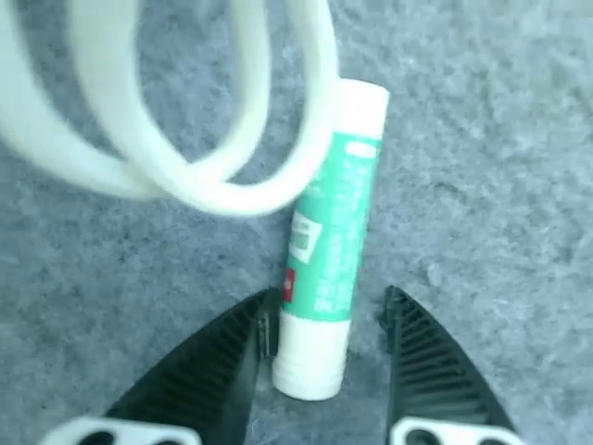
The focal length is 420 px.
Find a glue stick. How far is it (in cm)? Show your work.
Pixel: (330, 250)
Edges: (301, 399), (353, 80)
Span in the image = √((353 - 301)² + (399 - 80)²) = 323 px
Actual span ≈ 8.4 cm
Distance from the camera = focal length × actual span / span in the image = 420 × 8.4 / 323 = 10.9 cm
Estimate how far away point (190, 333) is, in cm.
12.8
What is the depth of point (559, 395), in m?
0.121
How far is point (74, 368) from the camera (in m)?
0.132
